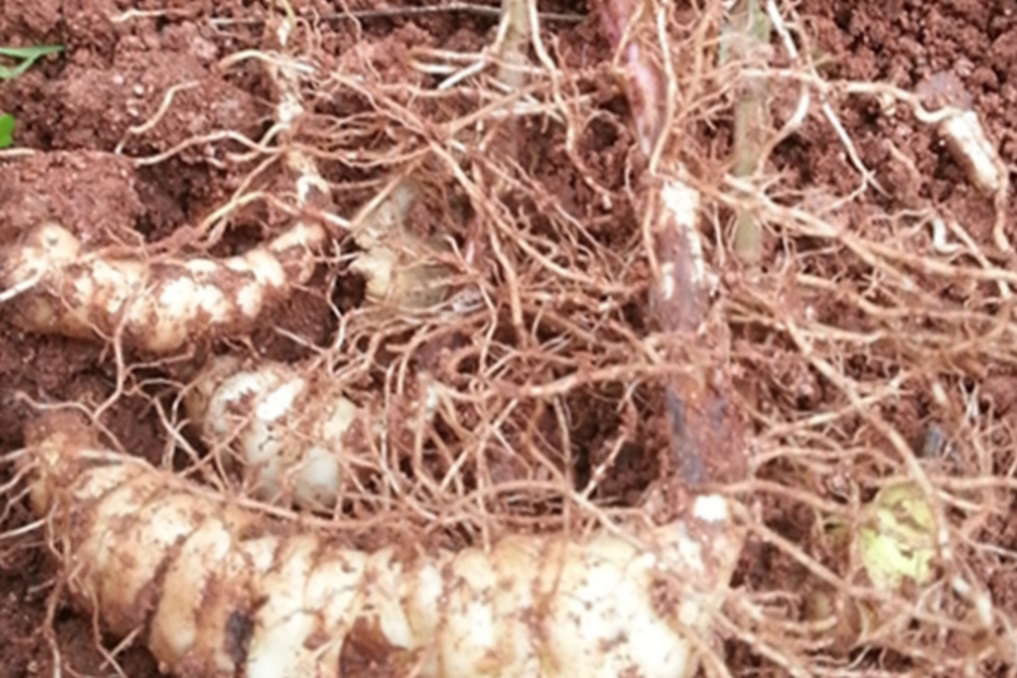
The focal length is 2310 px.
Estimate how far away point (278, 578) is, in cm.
44.2
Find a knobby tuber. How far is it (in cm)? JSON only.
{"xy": [387, 612], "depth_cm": 43.7}
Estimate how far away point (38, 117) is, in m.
0.504
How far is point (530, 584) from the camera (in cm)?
43.1
